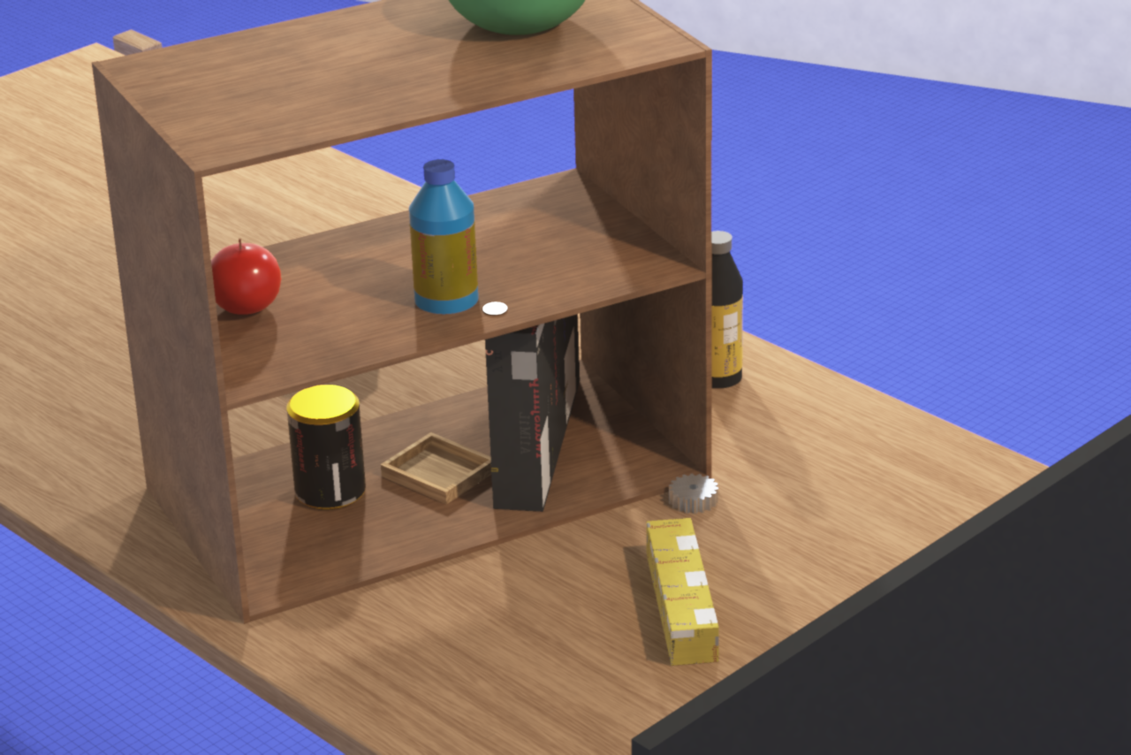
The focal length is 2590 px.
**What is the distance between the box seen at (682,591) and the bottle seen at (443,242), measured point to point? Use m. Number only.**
0.41

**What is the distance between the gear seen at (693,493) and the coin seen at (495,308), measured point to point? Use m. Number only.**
0.30

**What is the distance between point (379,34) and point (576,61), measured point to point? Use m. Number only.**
0.21

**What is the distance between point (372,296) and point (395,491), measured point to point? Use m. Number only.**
0.24

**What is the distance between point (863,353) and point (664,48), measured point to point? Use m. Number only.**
2.26

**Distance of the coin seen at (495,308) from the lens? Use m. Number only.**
2.53

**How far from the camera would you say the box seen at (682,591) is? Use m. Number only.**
2.47

